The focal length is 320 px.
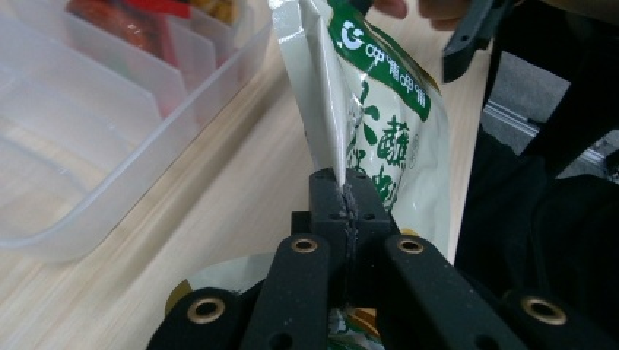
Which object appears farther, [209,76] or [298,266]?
[209,76]

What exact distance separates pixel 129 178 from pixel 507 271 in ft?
0.938

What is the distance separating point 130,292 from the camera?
0.563 ft

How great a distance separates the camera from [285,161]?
0.770ft

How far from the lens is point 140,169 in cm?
17.2

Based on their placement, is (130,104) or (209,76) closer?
(130,104)

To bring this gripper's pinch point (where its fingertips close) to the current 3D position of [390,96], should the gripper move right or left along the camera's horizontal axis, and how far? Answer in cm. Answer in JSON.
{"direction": "right", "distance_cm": 2.6}

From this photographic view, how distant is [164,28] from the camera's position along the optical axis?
0.179 m

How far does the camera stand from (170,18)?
17.4 centimetres

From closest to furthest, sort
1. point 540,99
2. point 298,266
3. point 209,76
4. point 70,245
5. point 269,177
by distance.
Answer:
point 298,266 → point 70,245 → point 209,76 → point 269,177 → point 540,99

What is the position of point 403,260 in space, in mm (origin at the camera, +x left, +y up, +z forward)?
(-20, -18, 67)

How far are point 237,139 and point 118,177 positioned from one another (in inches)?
3.78

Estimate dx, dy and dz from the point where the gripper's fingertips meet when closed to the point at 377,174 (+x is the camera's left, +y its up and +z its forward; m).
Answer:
(-0.020, 0.008, 0.023)

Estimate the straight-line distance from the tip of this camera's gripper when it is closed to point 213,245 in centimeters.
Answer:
11.1

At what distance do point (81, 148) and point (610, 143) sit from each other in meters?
1.840

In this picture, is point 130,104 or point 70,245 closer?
point 70,245

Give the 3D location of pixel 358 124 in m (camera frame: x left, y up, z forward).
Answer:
(-0.019, 0.020, 0.122)

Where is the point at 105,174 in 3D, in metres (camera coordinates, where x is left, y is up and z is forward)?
(0.131, 0.001, 0.202)

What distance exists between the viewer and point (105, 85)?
0.173 m

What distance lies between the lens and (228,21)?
207 mm

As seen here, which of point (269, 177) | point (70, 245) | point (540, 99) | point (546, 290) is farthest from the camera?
point (540, 99)

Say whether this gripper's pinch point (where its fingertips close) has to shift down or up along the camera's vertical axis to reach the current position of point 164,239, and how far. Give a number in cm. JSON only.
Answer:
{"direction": "down", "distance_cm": 3.1}

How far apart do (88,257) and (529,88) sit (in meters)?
1.807

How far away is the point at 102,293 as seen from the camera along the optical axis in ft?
0.553

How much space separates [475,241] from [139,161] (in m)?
0.276

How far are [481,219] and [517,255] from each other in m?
0.045

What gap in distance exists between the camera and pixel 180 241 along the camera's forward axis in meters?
0.191
